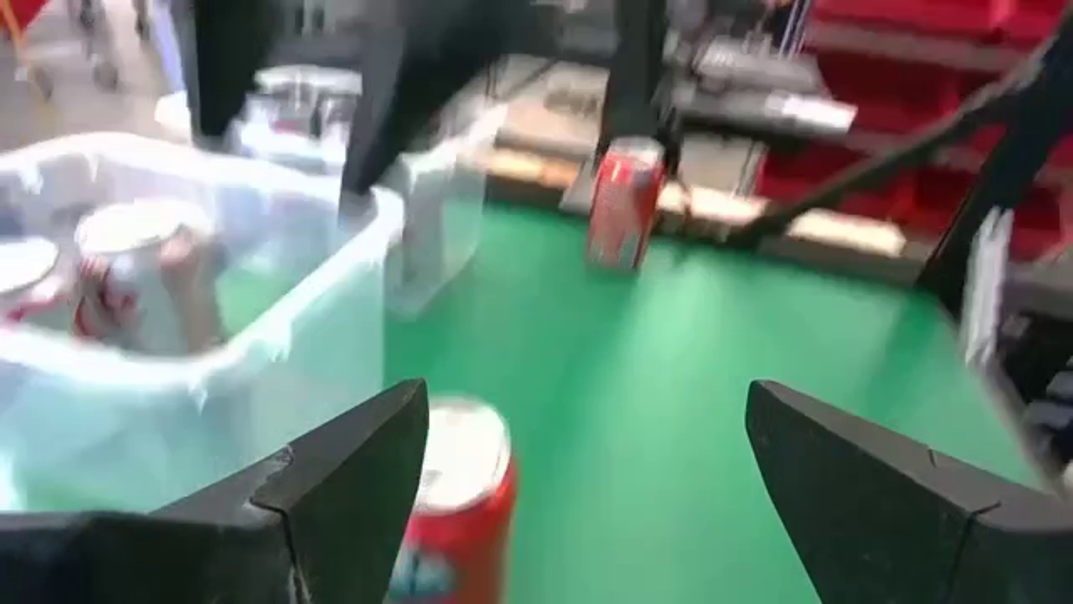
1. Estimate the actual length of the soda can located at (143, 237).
around 10.1 cm
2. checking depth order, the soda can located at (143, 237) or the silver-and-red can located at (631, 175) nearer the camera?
the soda can
